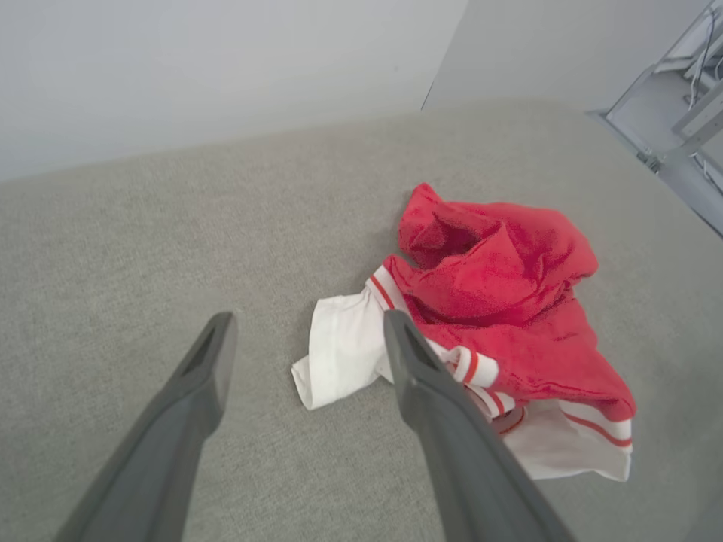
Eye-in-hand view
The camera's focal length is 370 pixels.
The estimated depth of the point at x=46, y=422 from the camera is 19 centimeters.
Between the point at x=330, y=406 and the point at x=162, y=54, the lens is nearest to the point at x=330, y=406.
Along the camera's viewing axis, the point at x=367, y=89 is 64 centimeters out.
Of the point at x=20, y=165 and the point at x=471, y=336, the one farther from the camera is the point at x=20, y=165.
